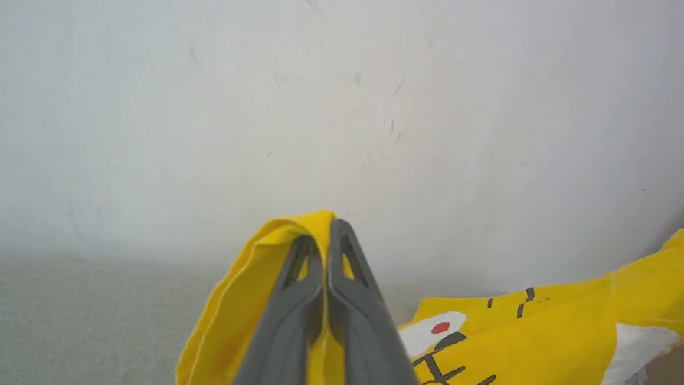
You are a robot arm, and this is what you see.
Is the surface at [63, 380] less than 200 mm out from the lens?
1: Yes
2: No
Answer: 2
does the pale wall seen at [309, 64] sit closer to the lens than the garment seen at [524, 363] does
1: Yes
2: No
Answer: 2
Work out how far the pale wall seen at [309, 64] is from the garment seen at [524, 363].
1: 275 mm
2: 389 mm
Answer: 2
